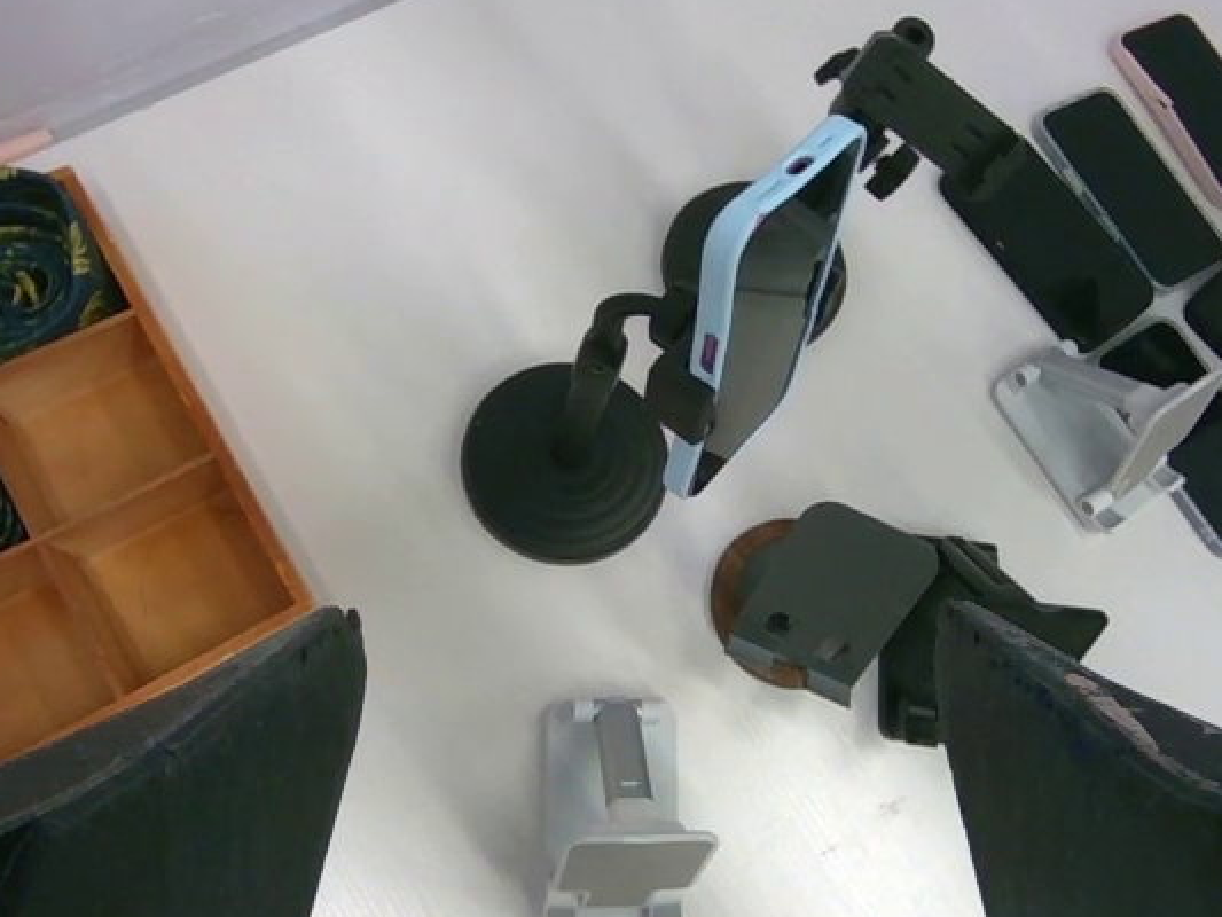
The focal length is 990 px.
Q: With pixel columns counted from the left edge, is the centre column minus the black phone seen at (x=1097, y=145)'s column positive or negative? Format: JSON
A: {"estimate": "negative"}
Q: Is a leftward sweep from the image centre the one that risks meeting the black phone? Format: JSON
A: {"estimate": "no"}
